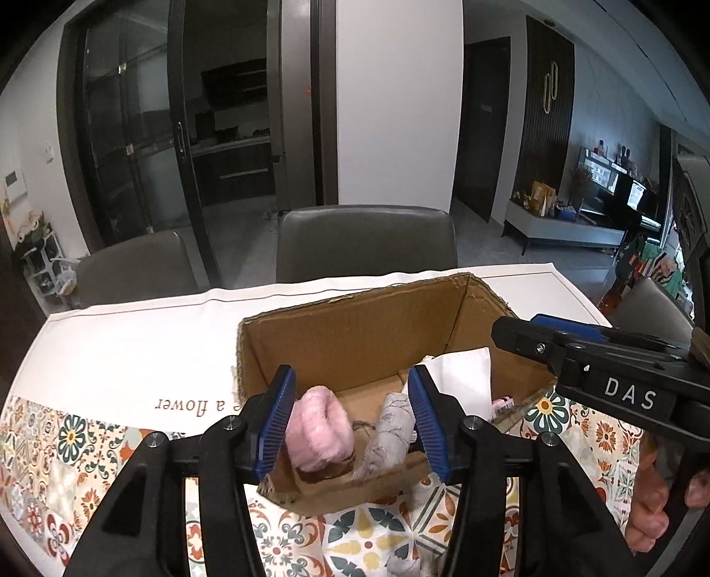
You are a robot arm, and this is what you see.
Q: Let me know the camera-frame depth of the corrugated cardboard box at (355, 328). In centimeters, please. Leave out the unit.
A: 25.8
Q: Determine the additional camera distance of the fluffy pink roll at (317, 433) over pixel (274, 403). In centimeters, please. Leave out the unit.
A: 12.0
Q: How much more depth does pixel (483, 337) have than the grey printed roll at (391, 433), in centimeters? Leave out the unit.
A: 6.4
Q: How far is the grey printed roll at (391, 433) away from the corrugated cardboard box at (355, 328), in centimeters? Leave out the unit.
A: 10.3
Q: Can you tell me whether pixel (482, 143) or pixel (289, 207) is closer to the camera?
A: pixel (289, 207)
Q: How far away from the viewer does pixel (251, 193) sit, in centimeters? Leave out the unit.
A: 287.4
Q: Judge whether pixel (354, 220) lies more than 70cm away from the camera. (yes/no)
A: No
